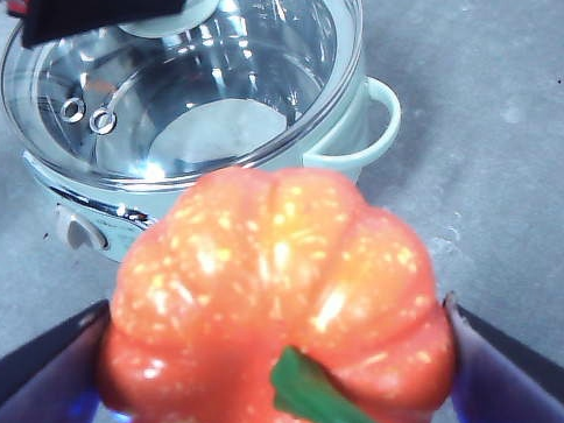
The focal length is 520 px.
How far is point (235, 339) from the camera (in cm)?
10.4
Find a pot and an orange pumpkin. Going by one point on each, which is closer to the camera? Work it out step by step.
Pot: pixel (209, 75), depth: about 47.8 cm
Orange pumpkin: pixel (279, 308), depth: about 10.4 cm
Depths: 10.4 < 47.8
Closer to the camera: orange pumpkin
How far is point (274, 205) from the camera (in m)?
0.11
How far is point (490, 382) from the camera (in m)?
0.11
